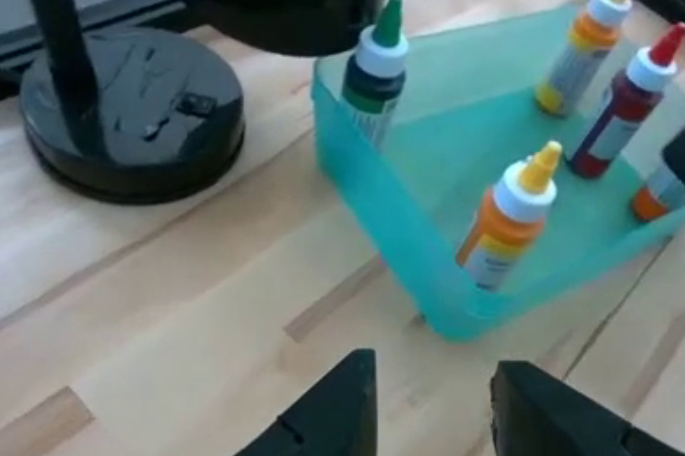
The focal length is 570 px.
Query: Would moving right or moving left take the gripper toward the translucent teal plastic tray near <468, 122>?
Result: right
Query: Is the black round-based stand near <131, 94> beyond a 0.22 meters straight-line reach from the fingertips of the gripper? (yes/no)
Result: Yes.
